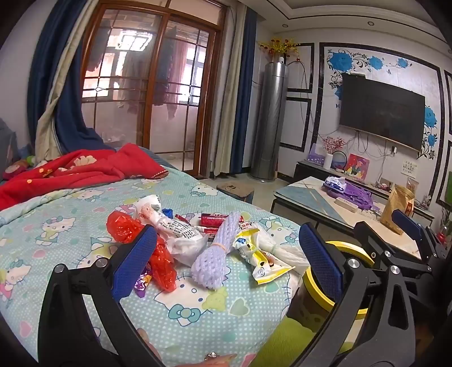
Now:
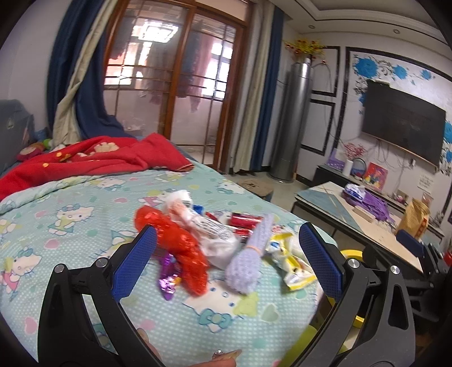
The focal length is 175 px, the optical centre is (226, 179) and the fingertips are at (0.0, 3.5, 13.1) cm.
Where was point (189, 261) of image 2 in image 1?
[156, 259]
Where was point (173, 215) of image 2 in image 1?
[143, 219]
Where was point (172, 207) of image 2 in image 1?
[142, 211]
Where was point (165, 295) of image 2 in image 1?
[137, 293]
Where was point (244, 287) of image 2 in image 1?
[210, 282]
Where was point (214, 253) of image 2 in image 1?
[179, 251]
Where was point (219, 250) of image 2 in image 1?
[184, 248]
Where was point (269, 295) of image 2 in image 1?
[238, 289]
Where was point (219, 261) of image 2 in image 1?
[186, 259]
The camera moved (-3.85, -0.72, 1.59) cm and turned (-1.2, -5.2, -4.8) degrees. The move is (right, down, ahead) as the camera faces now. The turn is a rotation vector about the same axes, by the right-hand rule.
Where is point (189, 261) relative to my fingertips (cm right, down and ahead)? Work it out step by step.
Match in image 1: (156, 259)
Lens distortion: too large to triangulate
Depth by eye ~ 19.7 cm
Right of the camera ~ -4.5 cm
Down from the camera ~ 10.1 cm
From the fingertips = (right, down, depth) - fingertips = (-4.5, 10.1, 19.7) - (0.0, 3.5, 13.1) = (-4.5, 6.6, 6.6) cm
If I closed now, would that point be between the fingertips? no
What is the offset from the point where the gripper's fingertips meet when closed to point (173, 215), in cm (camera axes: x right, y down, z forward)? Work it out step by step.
Match in image 1: (143, 219)
Lens distortion: too large to triangulate
Depth by eye ~ 27.4 cm
Right of the camera ~ -8.7 cm
Down from the camera ~ 5.9 cm
From the fingertips = (right, down, depth) - fingertips = (-8.7, 5.9, 27.4) - (0.0, 3.5, 13.1) = (-8.7, 2.4, 14.3) cm
If I closed now, would that point be between the fingertips? no
